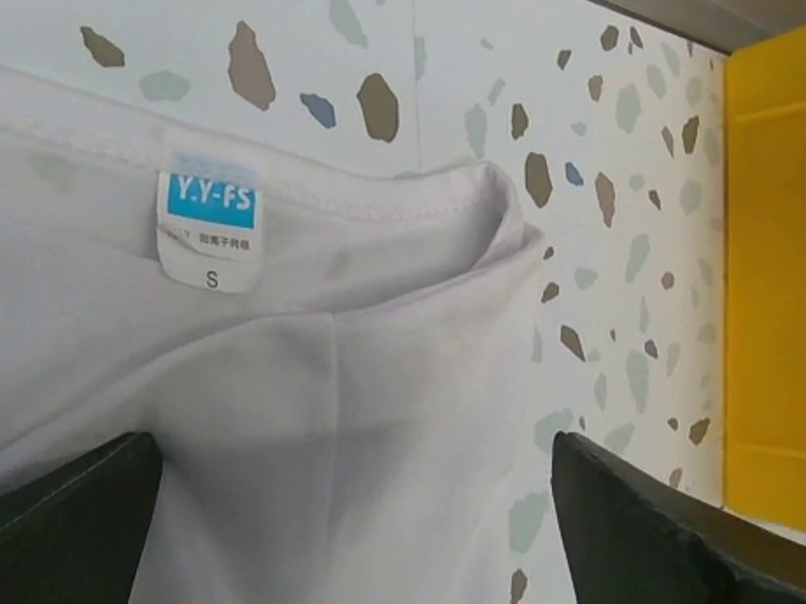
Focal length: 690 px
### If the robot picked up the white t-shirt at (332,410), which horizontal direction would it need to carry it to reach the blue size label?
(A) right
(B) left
(B) left

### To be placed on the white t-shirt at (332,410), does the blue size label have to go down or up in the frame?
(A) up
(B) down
(B) down

